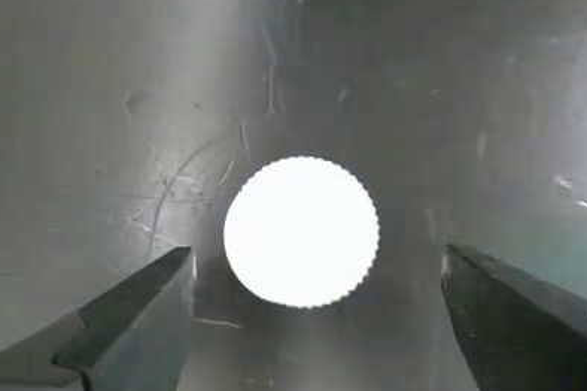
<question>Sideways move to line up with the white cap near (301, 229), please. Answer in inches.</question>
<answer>Left 0.3 inches</answer>
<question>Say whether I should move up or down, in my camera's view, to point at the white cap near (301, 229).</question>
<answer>Up</answer>
